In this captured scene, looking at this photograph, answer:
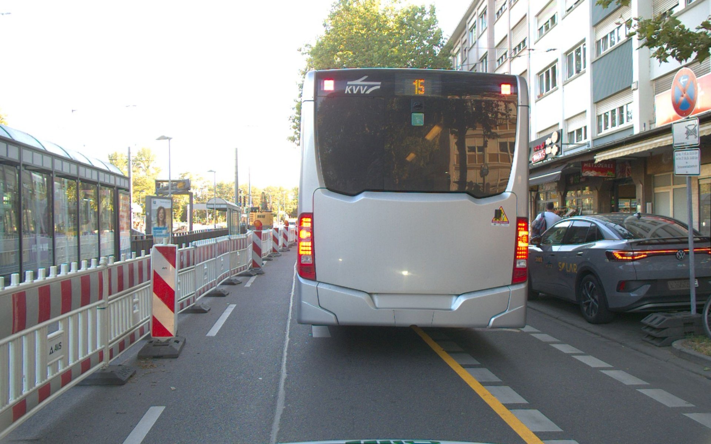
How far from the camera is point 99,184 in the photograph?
13894 millimetres

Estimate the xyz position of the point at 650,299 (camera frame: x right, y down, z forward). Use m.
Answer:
(4.00, 1.07, 8.28)

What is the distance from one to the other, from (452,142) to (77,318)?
3.90m

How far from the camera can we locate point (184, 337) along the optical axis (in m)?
7.29

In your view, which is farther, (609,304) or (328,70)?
(609,304)

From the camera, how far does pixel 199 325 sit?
8582 mm

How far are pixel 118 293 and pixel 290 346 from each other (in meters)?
2.07

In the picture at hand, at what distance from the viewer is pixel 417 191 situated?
6.30m

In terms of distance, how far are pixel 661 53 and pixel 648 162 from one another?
13.6 m

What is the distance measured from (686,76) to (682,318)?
9.50ft

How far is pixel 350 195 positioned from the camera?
6838 mm

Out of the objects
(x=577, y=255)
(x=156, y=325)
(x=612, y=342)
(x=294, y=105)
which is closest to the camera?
(x=156, y=325)

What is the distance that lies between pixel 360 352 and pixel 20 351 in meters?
3.25

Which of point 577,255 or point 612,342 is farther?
point 577,255

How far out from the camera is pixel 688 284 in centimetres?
828

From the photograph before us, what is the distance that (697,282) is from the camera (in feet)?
27.3

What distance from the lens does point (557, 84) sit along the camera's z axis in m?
27.7

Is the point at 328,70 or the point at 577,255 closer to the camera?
the point at 328,70

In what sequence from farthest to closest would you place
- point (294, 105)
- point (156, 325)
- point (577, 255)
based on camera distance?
point (294, 105) > point (577, 255) > point (156, 325)

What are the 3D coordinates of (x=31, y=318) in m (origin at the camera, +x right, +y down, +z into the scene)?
(-2.24, 0.65, 4.06)

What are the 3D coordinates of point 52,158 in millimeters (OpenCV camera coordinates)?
(-5691, -1053, 11028)

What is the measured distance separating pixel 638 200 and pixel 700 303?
13.3m

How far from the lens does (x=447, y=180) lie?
20.6 feet
